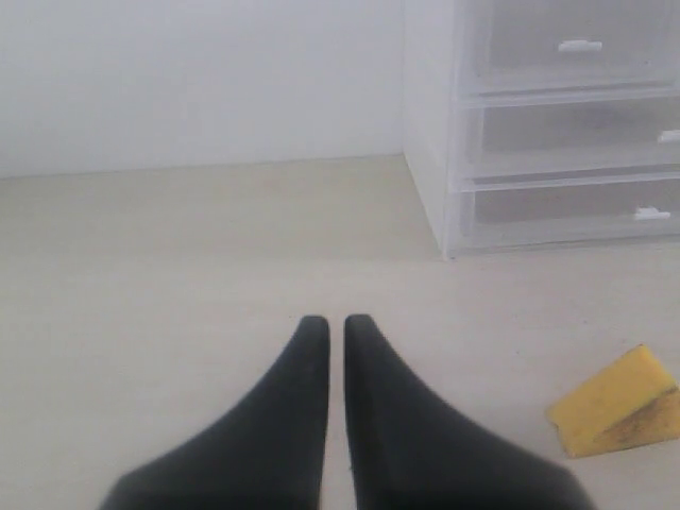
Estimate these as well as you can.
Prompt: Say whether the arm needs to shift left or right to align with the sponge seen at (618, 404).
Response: Right.

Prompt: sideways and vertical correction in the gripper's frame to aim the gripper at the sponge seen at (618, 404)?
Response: 157 mm right, 125 mm down.

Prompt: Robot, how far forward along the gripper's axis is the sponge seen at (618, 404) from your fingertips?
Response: 145 mm.

